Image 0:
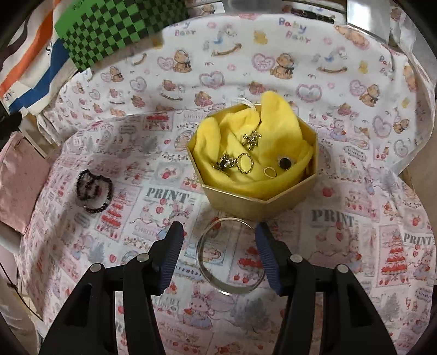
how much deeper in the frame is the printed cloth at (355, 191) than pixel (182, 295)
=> 2.2cm
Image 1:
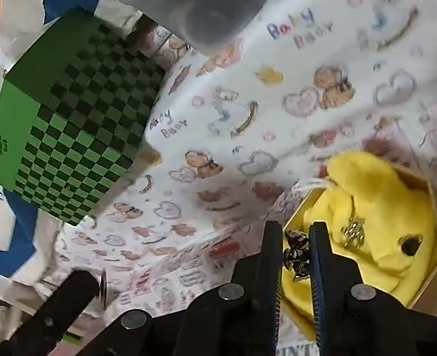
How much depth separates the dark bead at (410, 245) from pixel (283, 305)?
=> 3.4cm
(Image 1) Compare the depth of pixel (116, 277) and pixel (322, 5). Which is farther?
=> Pixel (116, 277)
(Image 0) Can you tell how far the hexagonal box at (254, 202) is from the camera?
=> 11.5cm
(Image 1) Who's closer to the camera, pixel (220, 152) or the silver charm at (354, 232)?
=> The silver charm at (354, 232)
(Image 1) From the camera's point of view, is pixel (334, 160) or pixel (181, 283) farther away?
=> Pixel (181, 283)
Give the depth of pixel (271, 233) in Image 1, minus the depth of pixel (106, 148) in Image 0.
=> -13.1cm
